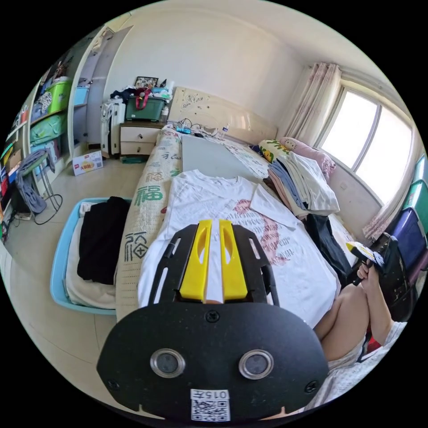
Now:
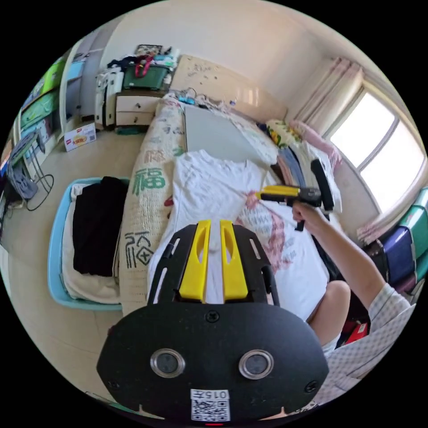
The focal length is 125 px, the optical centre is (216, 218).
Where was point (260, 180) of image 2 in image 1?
[251, 191]
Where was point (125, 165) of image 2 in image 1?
[129, 190]
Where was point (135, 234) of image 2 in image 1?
[134, 234]
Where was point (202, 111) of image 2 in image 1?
[198, 139]
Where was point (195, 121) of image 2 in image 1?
[191, 147]
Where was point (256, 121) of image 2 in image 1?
[249, 143]
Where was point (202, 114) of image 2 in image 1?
[198, 141]
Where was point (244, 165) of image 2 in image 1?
[235, 180]
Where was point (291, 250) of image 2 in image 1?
[286, 248]
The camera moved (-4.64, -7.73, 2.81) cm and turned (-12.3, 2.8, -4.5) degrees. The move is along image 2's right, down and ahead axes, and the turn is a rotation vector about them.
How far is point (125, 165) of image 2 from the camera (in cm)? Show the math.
Match in image 1: (129, 190)
Lens distortion: too large to triangulate
Depth ≈ 100.3 cm
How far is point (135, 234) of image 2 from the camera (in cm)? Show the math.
Match in image 1: (134, 234)
Lens distortion: too large to triangulate
Depth ≈ 26.5 cm
